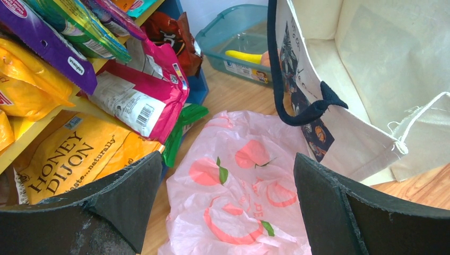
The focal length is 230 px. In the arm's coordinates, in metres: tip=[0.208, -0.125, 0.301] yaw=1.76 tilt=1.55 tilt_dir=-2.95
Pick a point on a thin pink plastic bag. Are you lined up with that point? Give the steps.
Thin pink plastic bag: at (235, 216)
Going straight down, the gripper lands at: (252, 223)
Error right in the picture ≈ -0.020 m
Error up in the picture ≈ 0.009 m
Picture right, in the arm's axes = (cos(yaw), sin(yaw)) = (cos(1.76), sin(1.76)) = (-0.188, 0.982)
Picture up, in the arm's axes = (-sin(yaw), cos(yaw)) = (-0.982, -0.188)
Move = error right × picture right + error up × picture up = -0.020 × (-0.188, 0.982) + 0.009 × (-0.982, -0.188) = (-0.005, -0.021) m
Goal = tip + move = (0.208, -0.125) + (-0.005, -0.021) = (0.203, -0.146) m
Distance to move = √((-0.005)² + (-0.021)²) = 0.022 m
Lined up (within 0.02 m)? 0.022 ≥ 0.02, so no
